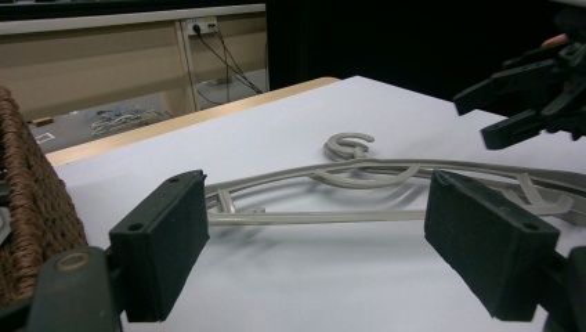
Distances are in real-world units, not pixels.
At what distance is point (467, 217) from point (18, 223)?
7.26 inches

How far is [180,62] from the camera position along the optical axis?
155.9cm

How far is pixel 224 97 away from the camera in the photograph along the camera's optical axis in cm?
178.8

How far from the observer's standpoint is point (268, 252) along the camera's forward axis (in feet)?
0.890

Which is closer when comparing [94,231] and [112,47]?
[94,231]

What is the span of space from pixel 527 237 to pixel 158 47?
167.7 centimetres

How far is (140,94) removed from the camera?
150.8cm

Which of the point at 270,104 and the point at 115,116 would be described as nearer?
the point at 270,104

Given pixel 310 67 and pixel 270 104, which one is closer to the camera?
pixel 270 104

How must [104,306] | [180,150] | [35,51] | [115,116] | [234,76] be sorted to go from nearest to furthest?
[104,306] < [180,150] < [35,51] < [234,76] < [115,116]

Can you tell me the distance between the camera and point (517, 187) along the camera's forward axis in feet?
1.012

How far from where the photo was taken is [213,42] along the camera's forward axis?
1.604 meters

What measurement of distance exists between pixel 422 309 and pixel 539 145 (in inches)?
13.46

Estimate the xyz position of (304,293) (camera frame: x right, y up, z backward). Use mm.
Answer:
(9, -100, -235)

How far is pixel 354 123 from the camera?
49.4cm

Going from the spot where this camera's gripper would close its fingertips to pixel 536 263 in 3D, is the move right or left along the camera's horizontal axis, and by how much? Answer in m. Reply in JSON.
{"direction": "right", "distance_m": 0.045}

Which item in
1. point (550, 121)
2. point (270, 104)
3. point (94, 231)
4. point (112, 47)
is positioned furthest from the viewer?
point (112, 47)

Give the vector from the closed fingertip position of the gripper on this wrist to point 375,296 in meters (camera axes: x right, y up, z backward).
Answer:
(0.054, -0.094, -0.118)

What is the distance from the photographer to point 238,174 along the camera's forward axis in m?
0.376

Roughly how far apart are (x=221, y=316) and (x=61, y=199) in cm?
17.0

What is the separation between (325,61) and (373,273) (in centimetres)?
126.4

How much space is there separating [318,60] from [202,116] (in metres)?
0.985

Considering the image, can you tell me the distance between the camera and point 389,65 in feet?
3.613

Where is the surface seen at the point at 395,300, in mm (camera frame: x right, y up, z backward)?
(78, -103, -228)

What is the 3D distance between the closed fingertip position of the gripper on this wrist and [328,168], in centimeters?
23.2

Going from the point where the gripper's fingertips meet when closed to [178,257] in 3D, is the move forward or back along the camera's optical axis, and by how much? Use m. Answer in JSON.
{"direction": "back", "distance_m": 0.034}

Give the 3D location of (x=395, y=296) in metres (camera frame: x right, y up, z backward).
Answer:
(0.079, -0.101, -0.231)
